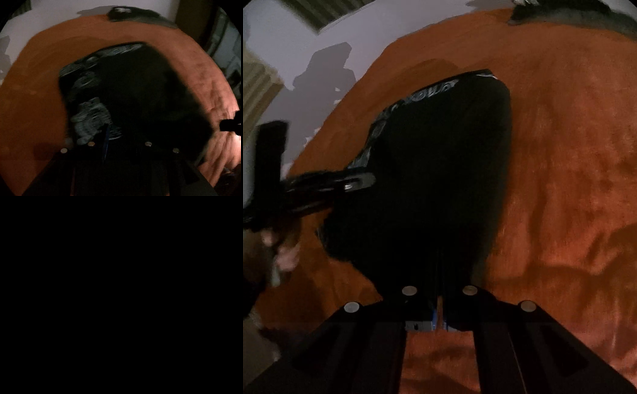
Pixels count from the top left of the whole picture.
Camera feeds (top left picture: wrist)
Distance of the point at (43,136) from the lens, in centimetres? roughly 13.6 centimetres
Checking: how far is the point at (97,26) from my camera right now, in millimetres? roughly 332 millimetres
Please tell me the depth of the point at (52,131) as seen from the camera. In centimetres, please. roughly 14.6 centimetres
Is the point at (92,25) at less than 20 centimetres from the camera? nope
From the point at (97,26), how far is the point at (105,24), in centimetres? roughly 5.1 centimetres
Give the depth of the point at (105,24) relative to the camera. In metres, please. roughly 0.350 metres
